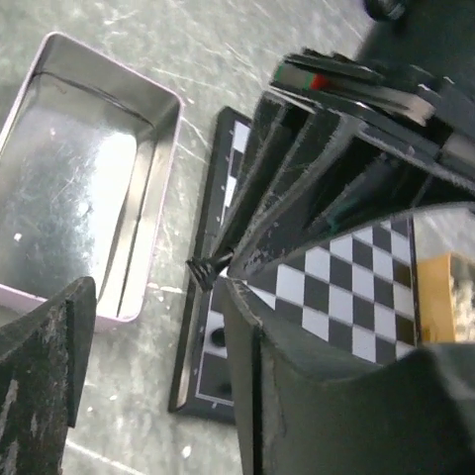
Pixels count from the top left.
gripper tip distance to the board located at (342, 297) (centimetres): 31.5
